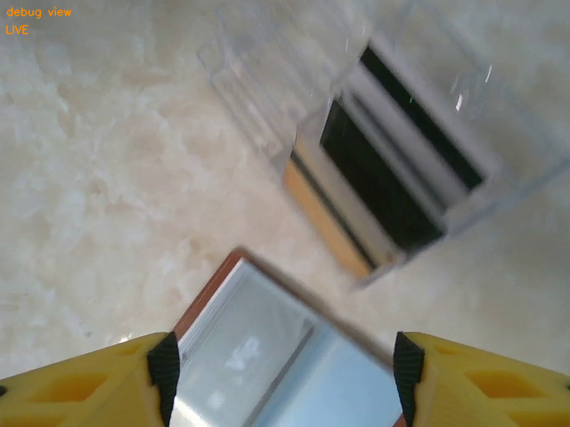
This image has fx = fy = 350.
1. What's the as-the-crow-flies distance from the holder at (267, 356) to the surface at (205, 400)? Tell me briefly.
Around 5.0cm, point to point.
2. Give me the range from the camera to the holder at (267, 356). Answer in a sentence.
It's about 22.3cm away.
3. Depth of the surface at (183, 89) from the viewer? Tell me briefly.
Roughly 27.8cm.
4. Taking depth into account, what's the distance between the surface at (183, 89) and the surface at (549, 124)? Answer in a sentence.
They're about 26.7cm apart.
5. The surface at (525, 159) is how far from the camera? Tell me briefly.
About 23.5cm from the camera.
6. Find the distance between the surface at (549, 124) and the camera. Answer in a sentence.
It's 23.7cm away.
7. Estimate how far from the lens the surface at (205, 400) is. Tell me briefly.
Roughly 22.4cm.
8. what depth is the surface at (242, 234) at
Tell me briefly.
Looks like 25.2cm.
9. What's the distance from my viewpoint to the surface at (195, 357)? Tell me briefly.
22.9cm.
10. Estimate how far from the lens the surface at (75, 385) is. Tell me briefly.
Looks like 7.0cm.
